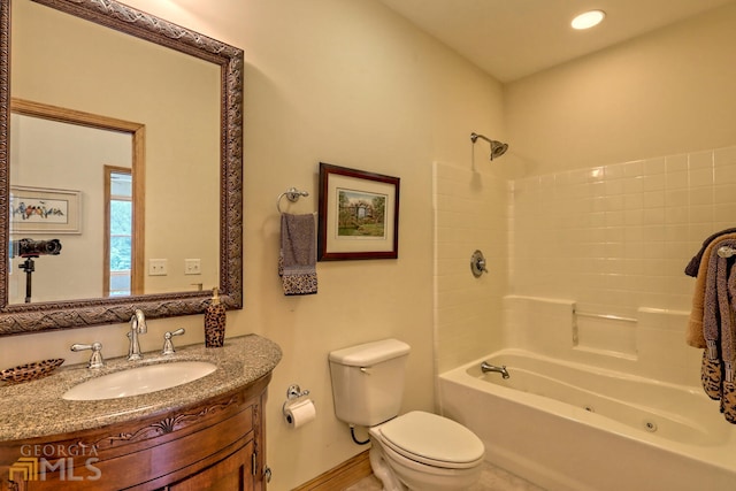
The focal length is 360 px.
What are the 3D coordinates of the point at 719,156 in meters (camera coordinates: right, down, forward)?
(2.02, -0.51, 2.09)

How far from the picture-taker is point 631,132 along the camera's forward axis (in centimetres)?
241

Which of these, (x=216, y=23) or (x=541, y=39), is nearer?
(x=216, y=23)

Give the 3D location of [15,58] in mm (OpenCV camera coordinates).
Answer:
(-1049, -558, 1079)

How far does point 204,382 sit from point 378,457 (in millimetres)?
1307

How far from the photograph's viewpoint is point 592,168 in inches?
101

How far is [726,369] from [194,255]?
7.04 ft

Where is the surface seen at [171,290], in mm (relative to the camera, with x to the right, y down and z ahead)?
(-730, 167, 1350)

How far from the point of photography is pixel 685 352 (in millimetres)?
2152

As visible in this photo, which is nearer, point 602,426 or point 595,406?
point 602,426

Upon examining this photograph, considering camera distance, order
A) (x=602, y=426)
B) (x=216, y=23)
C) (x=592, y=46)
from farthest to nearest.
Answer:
(x=592, y=46) > (x=602, y=426) > (x=216, y=23)

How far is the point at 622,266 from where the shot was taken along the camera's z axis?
243cm

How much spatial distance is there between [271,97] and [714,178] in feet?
8.20

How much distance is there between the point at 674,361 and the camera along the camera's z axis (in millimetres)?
2189

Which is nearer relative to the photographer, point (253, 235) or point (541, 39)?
point (253, 235)

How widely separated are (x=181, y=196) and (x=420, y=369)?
5.52ft

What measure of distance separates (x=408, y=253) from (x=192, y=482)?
1.59 meters

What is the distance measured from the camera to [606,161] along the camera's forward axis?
2514 millimetres

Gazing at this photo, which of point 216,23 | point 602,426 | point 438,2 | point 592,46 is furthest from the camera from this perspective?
point 592,46

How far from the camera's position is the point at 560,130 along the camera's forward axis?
2.72 meters

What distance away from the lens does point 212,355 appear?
4.09 ft

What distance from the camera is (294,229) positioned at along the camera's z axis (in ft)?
5.23

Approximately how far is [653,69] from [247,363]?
293 centimetres
